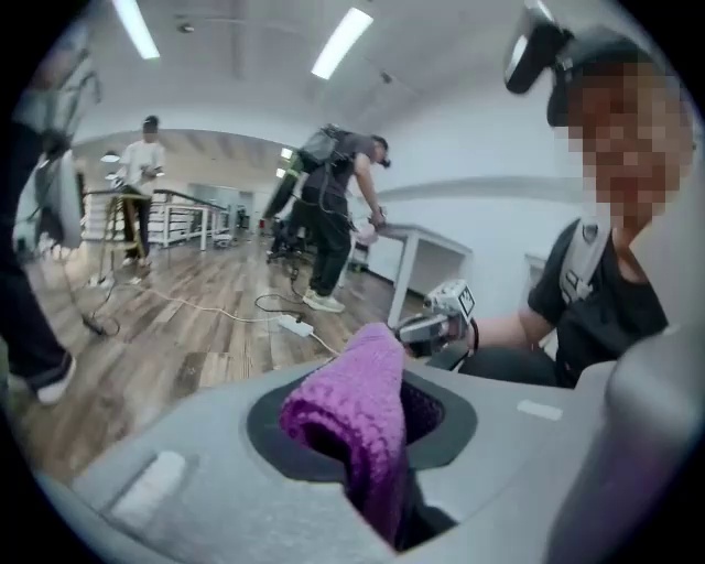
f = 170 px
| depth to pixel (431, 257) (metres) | 1.96 |
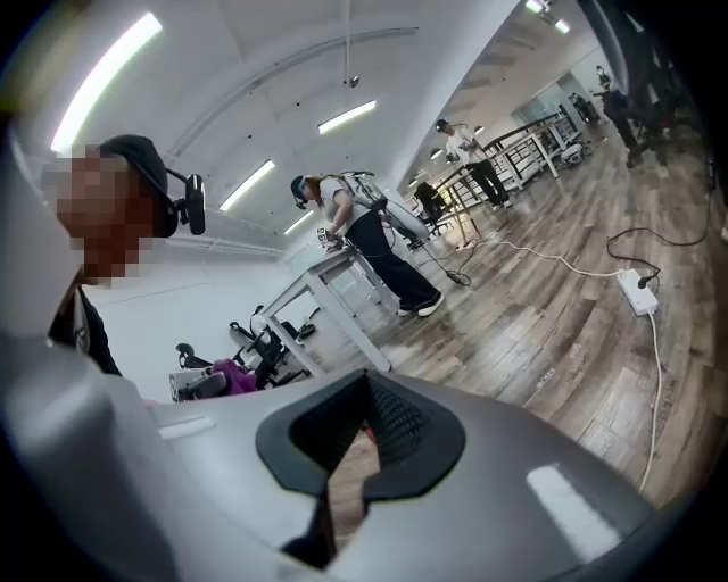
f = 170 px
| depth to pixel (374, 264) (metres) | 1.23 |
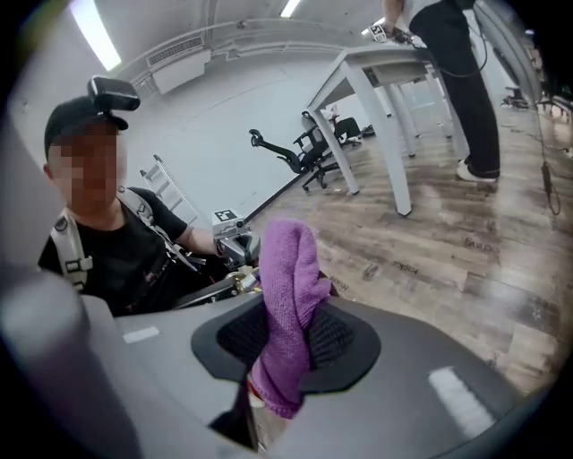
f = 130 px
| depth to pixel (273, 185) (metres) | 2.51 |
